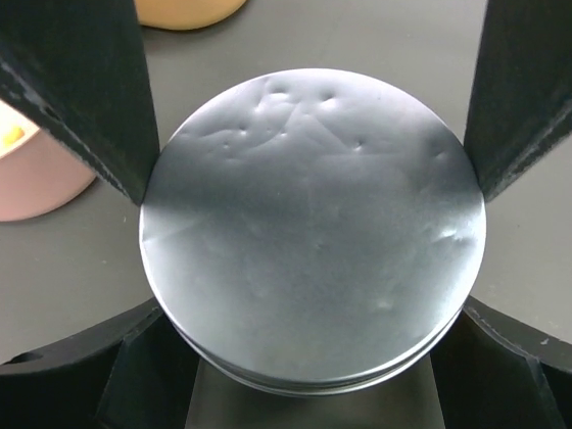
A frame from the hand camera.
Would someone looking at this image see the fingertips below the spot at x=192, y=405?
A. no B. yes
A. no
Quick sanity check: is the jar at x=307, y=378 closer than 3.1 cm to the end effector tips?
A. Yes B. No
B. No
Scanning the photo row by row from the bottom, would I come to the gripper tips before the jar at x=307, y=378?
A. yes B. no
B. no
